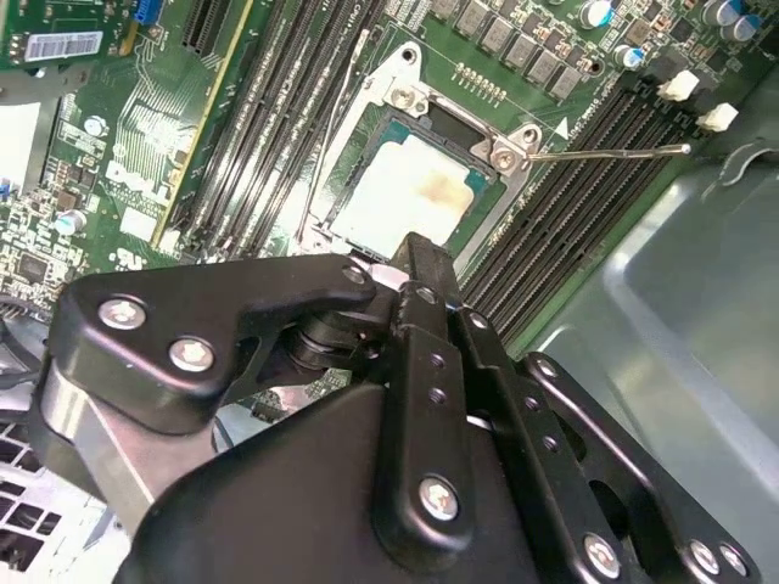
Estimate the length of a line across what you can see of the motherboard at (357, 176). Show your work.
Physical span ≈ 26.7 cm
Endpoints: (39, 176), (677, 176)
Span in pixels = 677 − 39 = 638 px
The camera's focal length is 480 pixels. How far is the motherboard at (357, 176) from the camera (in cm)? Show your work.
Distance = focal length × physical span / span in pixels = 480 × 26.7 / 638 = 20.1 cm
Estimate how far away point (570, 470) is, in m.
0.080
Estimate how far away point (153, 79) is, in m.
0.181
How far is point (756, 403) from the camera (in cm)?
13.4
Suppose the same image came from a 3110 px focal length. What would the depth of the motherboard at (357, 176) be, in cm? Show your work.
Distance = focal length × physical span / span in pixels = 3110 × 26.7 / 638 = 130.2 cm
